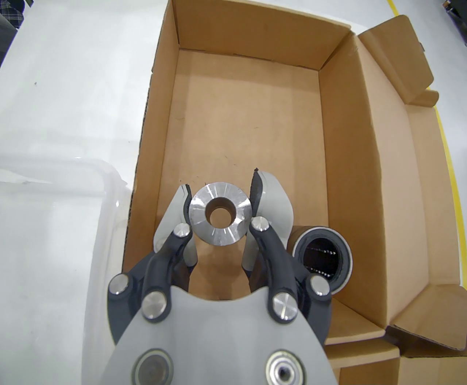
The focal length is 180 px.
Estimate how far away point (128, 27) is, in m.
0.23
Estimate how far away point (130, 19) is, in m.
0.24
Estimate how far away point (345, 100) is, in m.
0.20
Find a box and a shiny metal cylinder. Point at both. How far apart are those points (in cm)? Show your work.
Box: at (282, 92), depth ≈ 23.7 cm
Shiny metal cylinder: at (214, 195), depth ≈ 11.8 cm
Gap across the image ≈ 15.9 cm
Depth gap = 23.7 - 11.8 = 11.9 cm
Straight-line distance = √(gap across the image² + depth gap²) = √(15.9² + 11.9²) = 19.9 cm
